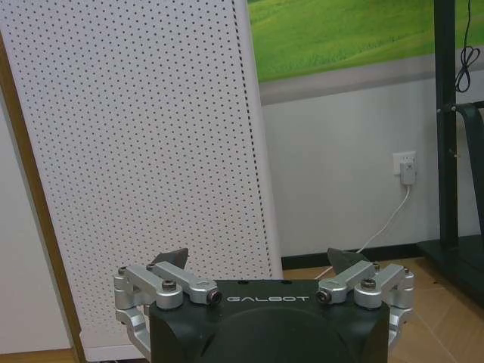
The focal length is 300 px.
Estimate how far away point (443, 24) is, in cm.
92.0
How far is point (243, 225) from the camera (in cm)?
69.7
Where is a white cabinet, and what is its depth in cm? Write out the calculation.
Position in the image: (144, 152)
Edges: (41, 175), (263, 137)
Size in pixels = sqrt((263 - 41)^2 + (175 - 137)^2) = 225 px
Actual size: about 54.0 cm
Distance = focal length * actual size / size in pixels = 300 * 54.0 / 225 = 72.0 cm
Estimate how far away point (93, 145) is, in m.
0.689
